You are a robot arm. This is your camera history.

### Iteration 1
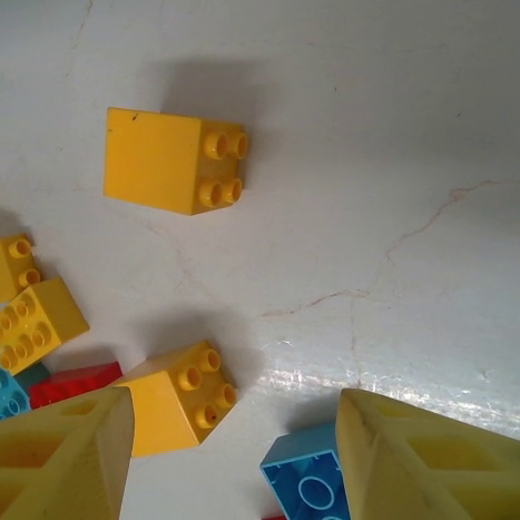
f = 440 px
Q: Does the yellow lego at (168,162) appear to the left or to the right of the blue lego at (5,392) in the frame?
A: right
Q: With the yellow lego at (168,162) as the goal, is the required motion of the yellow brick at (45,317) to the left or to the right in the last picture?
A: right
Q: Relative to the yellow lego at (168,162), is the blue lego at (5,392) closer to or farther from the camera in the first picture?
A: farther

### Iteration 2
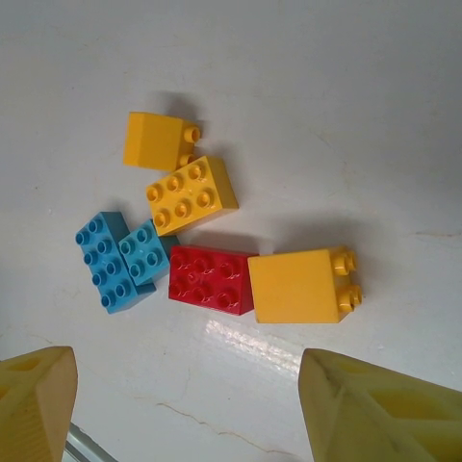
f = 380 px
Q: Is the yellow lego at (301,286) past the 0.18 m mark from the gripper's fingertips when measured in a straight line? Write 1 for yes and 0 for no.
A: 0
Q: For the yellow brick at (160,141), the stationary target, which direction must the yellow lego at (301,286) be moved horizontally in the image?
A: left
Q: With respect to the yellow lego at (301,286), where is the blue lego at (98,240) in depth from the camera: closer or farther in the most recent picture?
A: farther
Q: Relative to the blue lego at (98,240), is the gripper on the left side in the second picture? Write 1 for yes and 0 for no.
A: 0
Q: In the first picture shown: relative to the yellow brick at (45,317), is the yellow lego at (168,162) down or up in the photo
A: up
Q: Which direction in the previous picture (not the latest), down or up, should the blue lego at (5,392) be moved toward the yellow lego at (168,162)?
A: up
